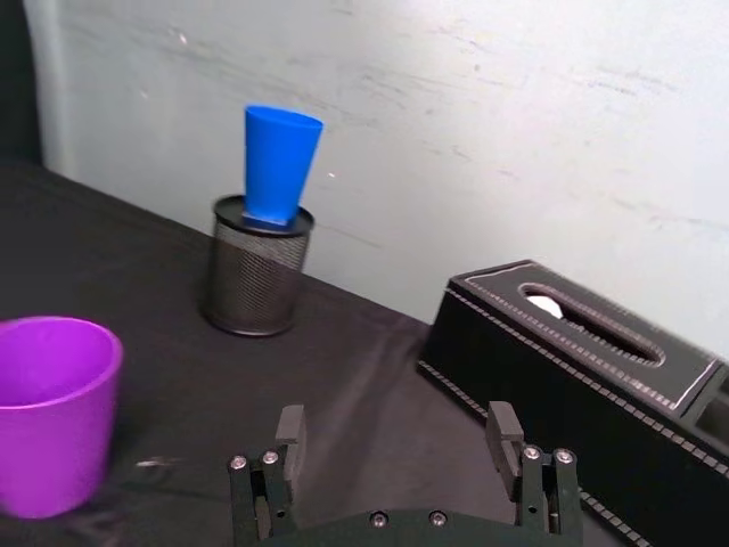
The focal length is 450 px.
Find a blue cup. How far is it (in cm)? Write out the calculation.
Location: (281, 137)
Edges: (245, 158), (308, 173)
Size in the image = sqrt((308 - 245)^2 + (173 - 158)^2) = 65 px
Physical size ≈ 5.1 cm
Depth = focal length * physical size / size in the image = 450 * 5.1 / 65 = 35.3 cm
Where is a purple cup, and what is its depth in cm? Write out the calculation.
Location: (59, 361)
Edges: (61, 317), (61, 512)
Size in the image = 512 - 317 = 195 px
Physical size ≈ 9.4 cm
Depth = focal length * physical size / size in the image = 450 * 9.4 / 195 = 21.7 cm
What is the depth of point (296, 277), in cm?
38.6
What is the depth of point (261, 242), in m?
0.345
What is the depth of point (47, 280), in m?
0.385
